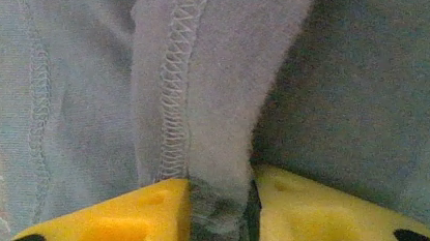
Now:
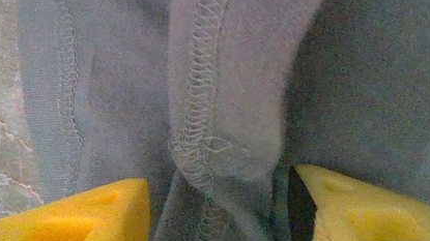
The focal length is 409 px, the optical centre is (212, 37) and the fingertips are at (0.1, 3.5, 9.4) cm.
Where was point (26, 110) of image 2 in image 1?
out of view
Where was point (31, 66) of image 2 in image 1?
[6, 96]
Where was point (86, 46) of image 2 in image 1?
[58, 82]
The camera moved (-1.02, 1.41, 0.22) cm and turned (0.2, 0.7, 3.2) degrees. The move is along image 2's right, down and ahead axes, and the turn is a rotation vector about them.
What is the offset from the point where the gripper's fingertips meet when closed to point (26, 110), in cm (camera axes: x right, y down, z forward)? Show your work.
Match in image 1: out of view, so can't triangulate
Depth by eye ≈ 12.7 cm
Right of the camera = (x - centre x) · depth / focal length = (26 - 212) · 12.7 / 409 = -5.8 cm
Down from the camera = (y - centre y) · depth / focal length = (110 - 37) · 12.7 / 409 = 2.3 cm
Offset = (right, down, depth) - fingertips = (-5.8, 2.3, 12.7) - (0.1, 3.5, 9.4) = (-5.9, -1.2, 3.3) cm
Would the fingertips close on that exact spot? no
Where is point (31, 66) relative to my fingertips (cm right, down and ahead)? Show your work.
Match in image 1: (6, 96)
Lens distortion: small
With the camera's turn undone = (6, 96) rotated by (-0.2, -0.7, -3.2) degrees = (3, 109)
Shift in y = 109 - 66 = 43 px
Pixels from centre = 109 - 37 = 72 px
Depth = (focal length · move down - pixels from centre · move ahead) / shift = (409 · 1.41 - 72 · 0.22) / 43 = (576.69 - 15.84) / 43 = 560.85 / 43 = 13.0 cm
Right of the camera = (x - centre x) · depth / focal length = (31 - 212) · 13.0 / 409 = -5.8 cm
Down from the camera = (y - centre y) · depth / focal length = (66 - 37) · 13.0 / 409 = 0.9 cm
Offset = (right, down, depth) - fingertips = (-5.8, 0.9, 13.0) - (0.1, 3.5, 9.4) = (-5.9, -2.6, 3.6) cm
Would the fingertips close on that exact spot? no
